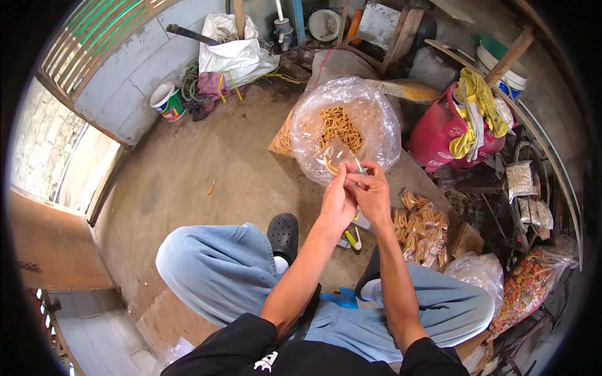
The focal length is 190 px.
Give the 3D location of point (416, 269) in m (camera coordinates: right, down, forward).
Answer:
(0.360, 0.236, 0.508)

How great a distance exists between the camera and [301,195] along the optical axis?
0.778 metres

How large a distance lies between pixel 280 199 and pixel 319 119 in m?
0.355

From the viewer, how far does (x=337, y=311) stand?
16.84 inches

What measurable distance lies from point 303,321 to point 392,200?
59.5 cm

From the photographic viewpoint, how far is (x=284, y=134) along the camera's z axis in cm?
70.1

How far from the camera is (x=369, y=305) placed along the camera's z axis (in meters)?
0.651

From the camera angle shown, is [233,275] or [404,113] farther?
[404,113]

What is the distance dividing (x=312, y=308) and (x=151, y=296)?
0.901 m

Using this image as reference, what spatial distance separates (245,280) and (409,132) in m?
0.849

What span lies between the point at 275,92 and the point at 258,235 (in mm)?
745

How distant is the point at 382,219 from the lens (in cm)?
35.4

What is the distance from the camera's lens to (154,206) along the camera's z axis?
79.4 cm

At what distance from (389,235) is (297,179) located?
1.652 ft

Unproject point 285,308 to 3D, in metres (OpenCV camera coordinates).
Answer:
(-0.035, 0.216, 0.321)

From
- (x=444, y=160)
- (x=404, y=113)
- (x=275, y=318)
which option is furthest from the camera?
(x=404, y=113)

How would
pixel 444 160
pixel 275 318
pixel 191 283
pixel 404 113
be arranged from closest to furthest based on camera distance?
pixel 191 283, pixel 275 318, pixel 444 160, pixel 404 113

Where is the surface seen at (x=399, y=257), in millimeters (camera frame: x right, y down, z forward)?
(193, 126, 339)

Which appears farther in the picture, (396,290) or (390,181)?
(390,181)

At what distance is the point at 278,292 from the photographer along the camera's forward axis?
33.6 centimetres

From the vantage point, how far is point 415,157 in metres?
0.763

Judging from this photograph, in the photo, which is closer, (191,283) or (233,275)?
(191,283)

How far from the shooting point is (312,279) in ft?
1.142
